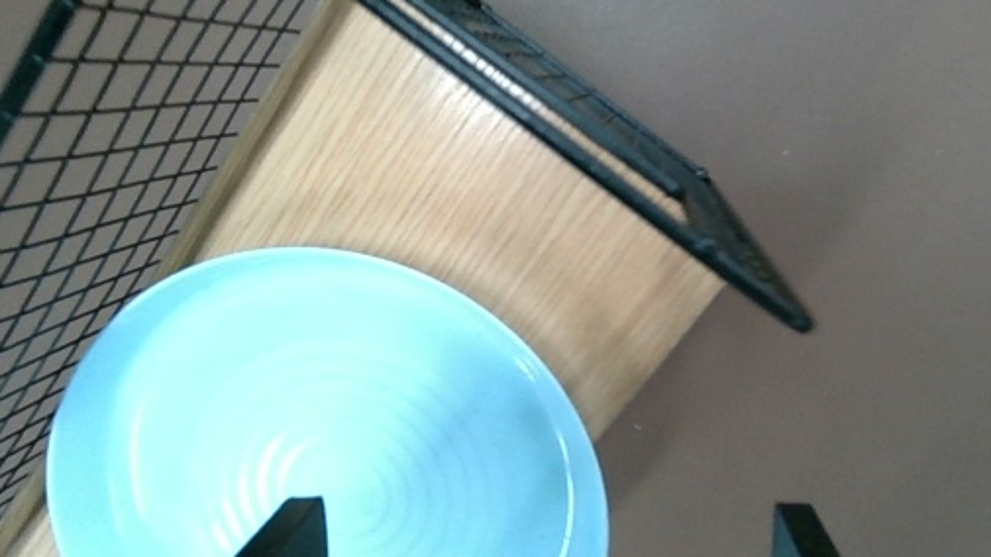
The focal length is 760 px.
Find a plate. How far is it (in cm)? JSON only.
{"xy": [273, 375], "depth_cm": 25.0}
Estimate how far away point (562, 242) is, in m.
0.244
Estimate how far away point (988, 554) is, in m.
0.437
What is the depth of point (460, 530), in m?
0.260
